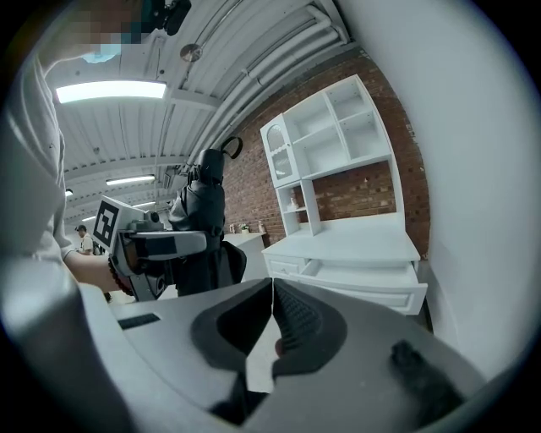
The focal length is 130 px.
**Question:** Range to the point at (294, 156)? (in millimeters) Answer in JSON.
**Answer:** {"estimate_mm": 1079}

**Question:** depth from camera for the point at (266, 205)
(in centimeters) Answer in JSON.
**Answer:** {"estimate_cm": 188.5}

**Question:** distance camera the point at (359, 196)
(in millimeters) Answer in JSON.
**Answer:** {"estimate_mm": 1064}

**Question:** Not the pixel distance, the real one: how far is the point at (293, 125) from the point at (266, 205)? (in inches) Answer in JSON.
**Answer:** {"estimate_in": 44.0}

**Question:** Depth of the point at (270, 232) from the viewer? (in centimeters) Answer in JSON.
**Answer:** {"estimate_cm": 192.4}

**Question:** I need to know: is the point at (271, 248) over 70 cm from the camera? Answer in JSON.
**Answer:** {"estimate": true}

